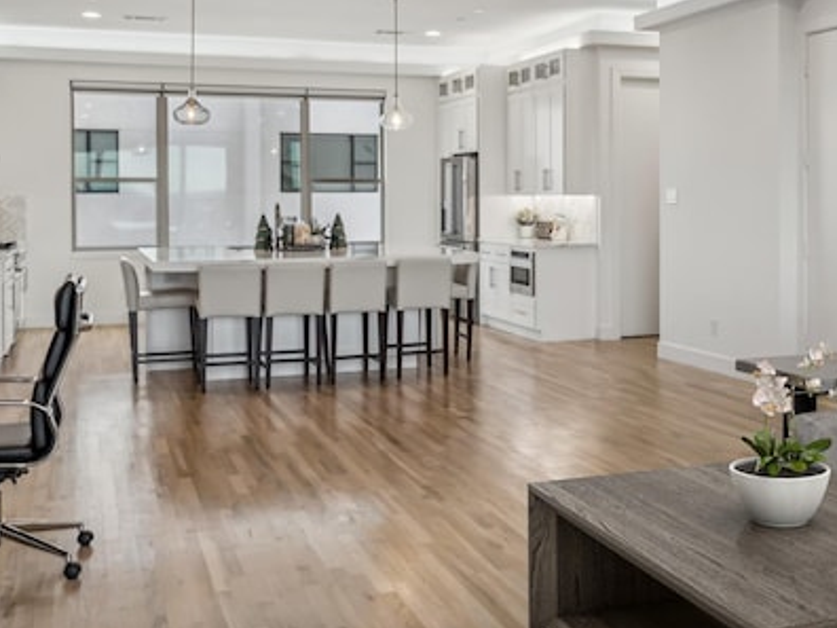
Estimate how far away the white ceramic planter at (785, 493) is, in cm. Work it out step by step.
Opposite edges: (728, 473), (830, 480)
Actual size ≈ 25.4 cm
Apparent size = √((830 − 728)² + (480 − 473)²) = 102 px
Focal length ≈ 1050 px
Distance from the camera = focal length × actual size ÷ apparent size = 1050 × 25.4 ÷ 102 = 261.5 cm
